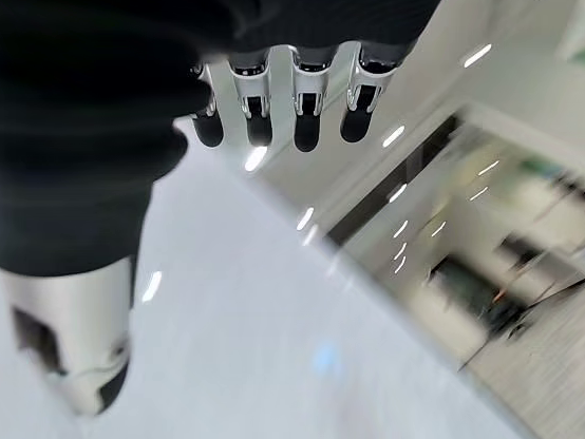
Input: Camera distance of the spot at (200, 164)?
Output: 0.830 m
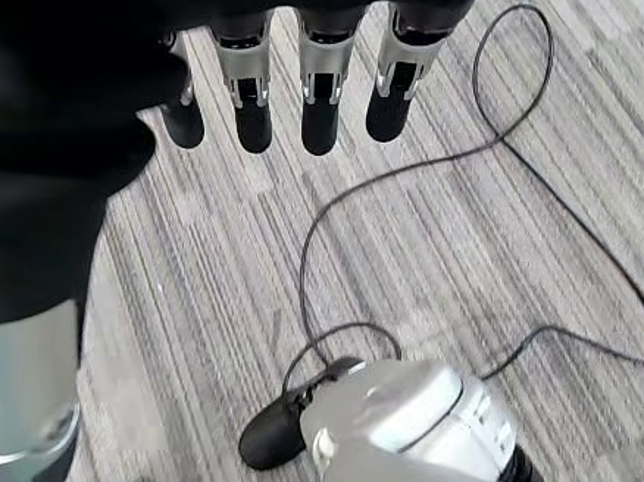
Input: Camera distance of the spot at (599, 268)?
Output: 0.574 m
